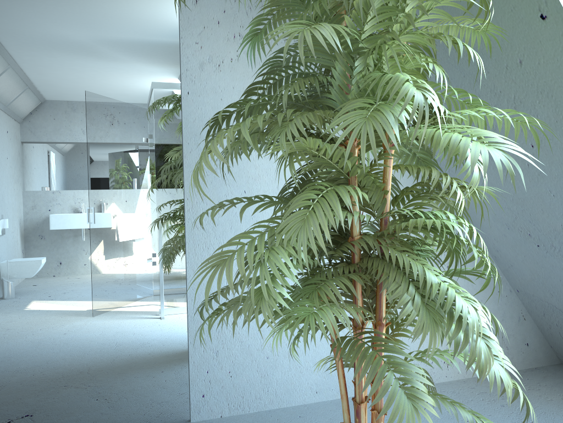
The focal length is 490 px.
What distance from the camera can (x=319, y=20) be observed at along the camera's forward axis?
1.29 m

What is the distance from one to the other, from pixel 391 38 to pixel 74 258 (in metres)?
1.66

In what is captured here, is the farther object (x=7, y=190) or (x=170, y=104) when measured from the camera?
(x=170, y=104)

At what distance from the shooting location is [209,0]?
2284 millimetres

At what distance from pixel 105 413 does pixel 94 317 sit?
438 mm

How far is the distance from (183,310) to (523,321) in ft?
6.50

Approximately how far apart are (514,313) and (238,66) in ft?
6.88

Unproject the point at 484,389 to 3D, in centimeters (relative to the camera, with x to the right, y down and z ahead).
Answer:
(108, 95, 260)

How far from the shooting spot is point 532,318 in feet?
9.49

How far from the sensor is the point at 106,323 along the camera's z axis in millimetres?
2189

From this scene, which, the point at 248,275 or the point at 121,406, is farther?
the point at 121,406

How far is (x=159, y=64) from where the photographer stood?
2237 millimetres

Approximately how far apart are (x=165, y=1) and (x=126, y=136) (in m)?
0.65

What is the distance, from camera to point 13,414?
2.08m

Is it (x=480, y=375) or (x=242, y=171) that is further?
(x=242, y=171)

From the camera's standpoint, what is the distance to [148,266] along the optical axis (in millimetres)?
2239

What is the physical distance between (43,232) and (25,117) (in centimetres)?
50

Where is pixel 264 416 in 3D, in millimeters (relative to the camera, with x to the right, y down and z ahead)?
(-83, 982, 2344)

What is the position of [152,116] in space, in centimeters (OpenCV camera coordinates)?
(-59, -43, 223)

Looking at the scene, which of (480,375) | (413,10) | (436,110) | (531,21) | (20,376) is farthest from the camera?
(20,376)

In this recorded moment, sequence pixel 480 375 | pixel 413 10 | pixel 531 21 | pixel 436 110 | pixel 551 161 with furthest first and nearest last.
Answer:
pixel 551 161 > pixel 531 21 > pixel 480 375 > pixel 413 10 > pixel 436 110

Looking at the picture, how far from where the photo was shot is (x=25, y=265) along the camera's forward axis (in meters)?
2.08

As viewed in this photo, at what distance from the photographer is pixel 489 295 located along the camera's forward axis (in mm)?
2801
